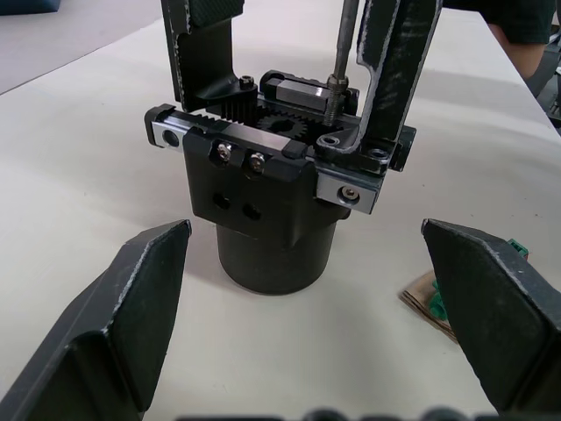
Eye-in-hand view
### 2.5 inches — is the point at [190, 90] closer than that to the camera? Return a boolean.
false

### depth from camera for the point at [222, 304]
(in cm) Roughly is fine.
13 centimeters

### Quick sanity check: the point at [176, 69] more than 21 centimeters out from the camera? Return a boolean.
false

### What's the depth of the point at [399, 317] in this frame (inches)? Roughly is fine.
5 inches

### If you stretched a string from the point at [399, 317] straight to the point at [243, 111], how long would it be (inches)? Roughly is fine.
4 inches

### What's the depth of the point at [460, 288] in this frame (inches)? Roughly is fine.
3 inches

